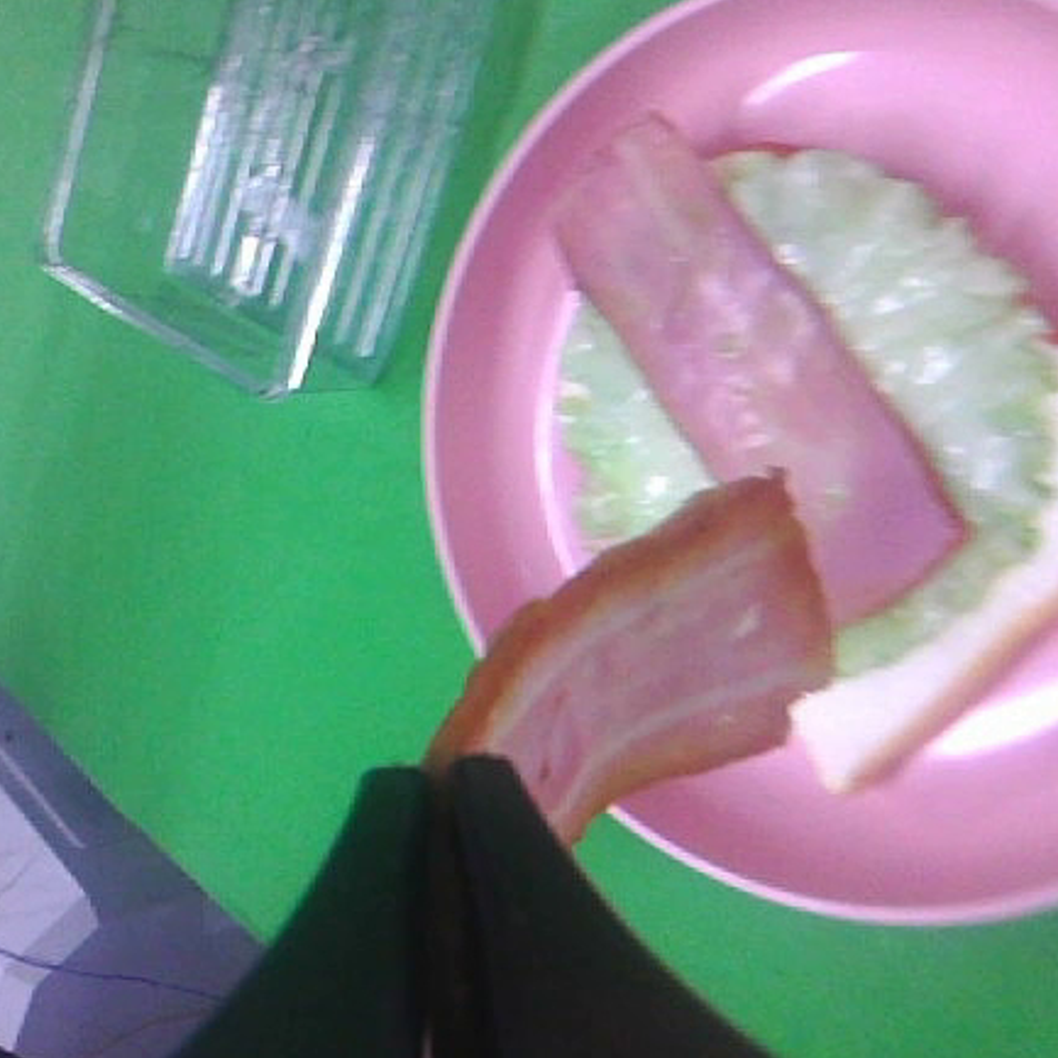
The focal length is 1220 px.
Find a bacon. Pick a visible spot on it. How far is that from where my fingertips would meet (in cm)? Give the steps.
Where the fingertips would meet: pixel (417, 852), depth ~ 12.0 cm
Bacon: pixel (744, 357), depth ~ 28.0 cm
Forward = object depth - fingertip depth = 28.0 - 12.0 = 16.0 cm
Right of the fingertips ~ 7.5 cm
Down from the fingertips ~ -7.2 cm
Total distance = sqrt(forward**2 + right**2 + down**2) = sqrt(16.0**2 + 7.5**2 + (-7.2)**2) = 19.1 cm
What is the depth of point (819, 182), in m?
0.273
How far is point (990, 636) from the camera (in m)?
0.259
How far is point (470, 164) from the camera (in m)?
0.370
